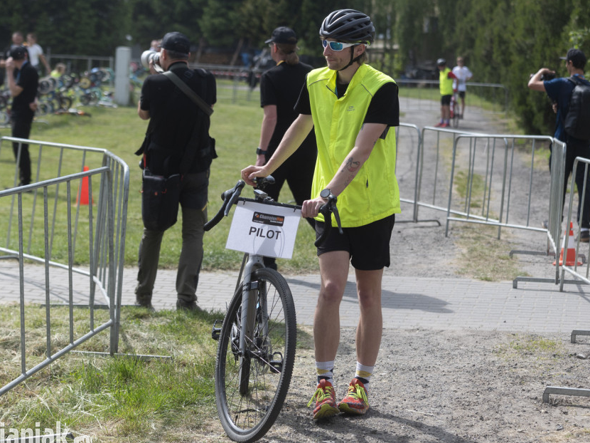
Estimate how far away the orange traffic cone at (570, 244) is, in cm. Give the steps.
Edge pixels: (570, 222), (580, 265)
Real span: about 39.8 cm
Span in the image = sqrt((580 - 570)^2 + (265 - 222)^2) = 44 px
Focal length: about 820 px
Distance = focal length * real span / span in the image = 820 * 39.8 / 44 = 741.7 cm
